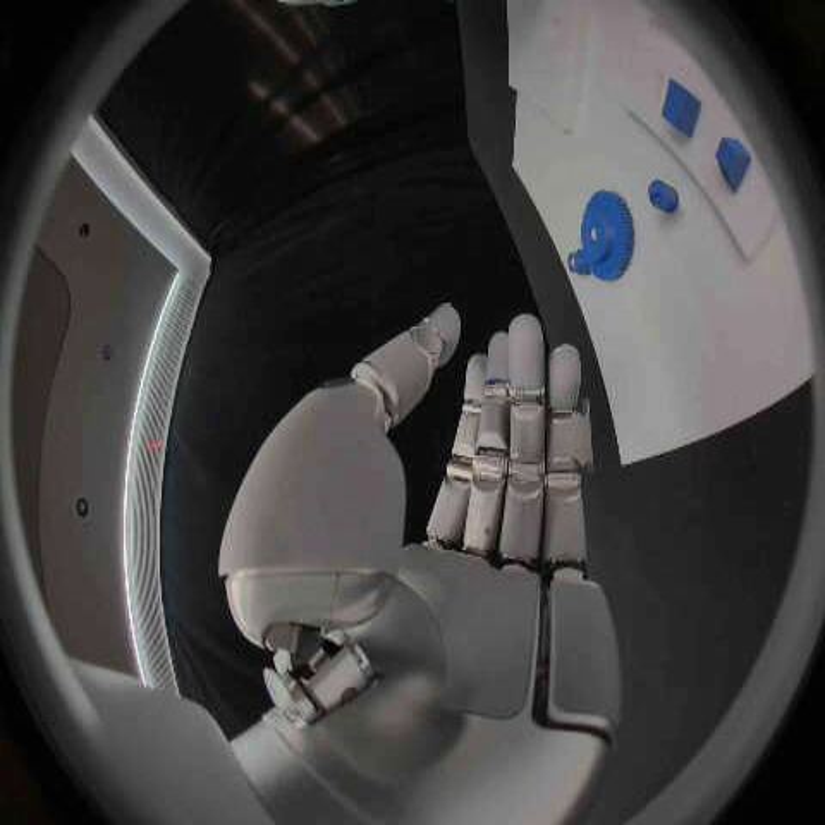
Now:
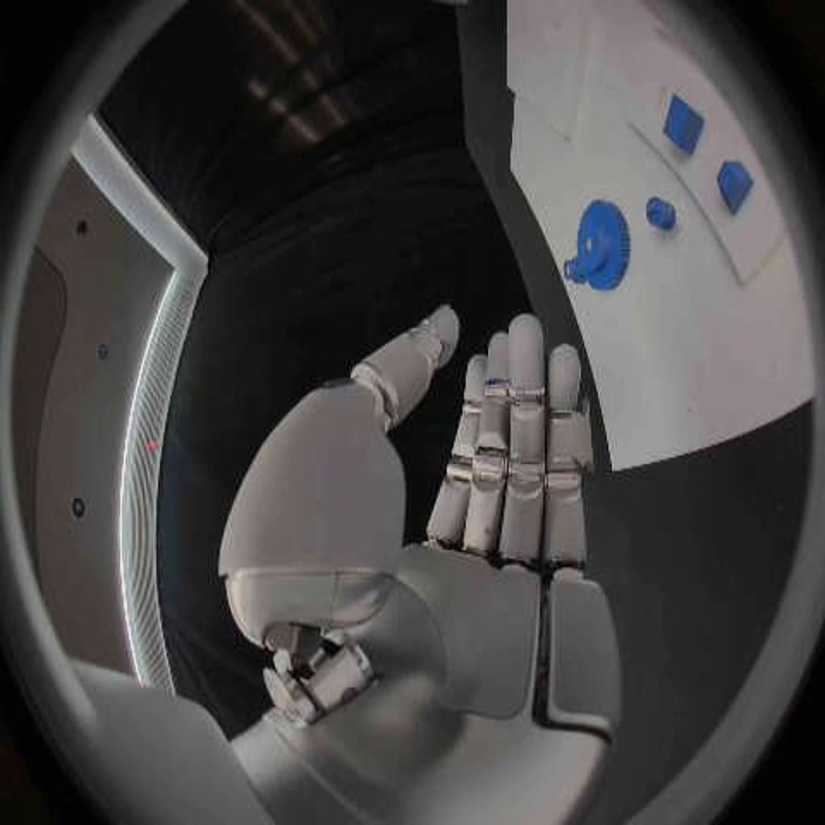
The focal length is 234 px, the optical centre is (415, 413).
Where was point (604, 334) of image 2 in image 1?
[609, 325]
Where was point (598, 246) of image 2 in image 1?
[603, 237]
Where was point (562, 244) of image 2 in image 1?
[566, 237]
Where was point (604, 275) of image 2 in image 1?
[609, 266]
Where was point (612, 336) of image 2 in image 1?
[618, 326]
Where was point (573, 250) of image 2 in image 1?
[577, 242]
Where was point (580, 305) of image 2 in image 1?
[584, 296]
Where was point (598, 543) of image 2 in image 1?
[605, 540]
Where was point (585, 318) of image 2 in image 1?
[589, 310]
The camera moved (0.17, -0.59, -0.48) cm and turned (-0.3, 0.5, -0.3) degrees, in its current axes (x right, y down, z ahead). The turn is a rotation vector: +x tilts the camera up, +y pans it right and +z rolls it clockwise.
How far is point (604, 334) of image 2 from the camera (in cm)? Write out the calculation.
Same point in image 1: (609, 325)
Lens distortion: too large to triangulate
Estimated depth ≈ 17.1 cm
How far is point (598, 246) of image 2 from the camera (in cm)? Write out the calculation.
Same point in image 1: (603, 237)
Lens distortion: too large to triangulate
Estimated depth ≈ 13.0 cm
